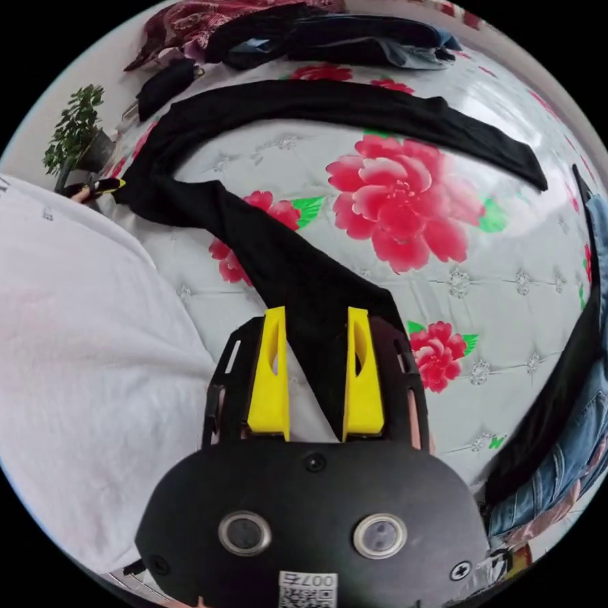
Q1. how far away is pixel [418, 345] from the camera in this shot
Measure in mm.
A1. Approx. 208 millimetres

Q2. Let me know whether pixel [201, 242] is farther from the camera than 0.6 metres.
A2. No

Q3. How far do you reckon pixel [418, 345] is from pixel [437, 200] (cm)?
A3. Approx. 19.8 centimetres

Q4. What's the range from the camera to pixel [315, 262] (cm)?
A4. Approx. 23.6 centimetres

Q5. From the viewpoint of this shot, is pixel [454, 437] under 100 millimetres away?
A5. No

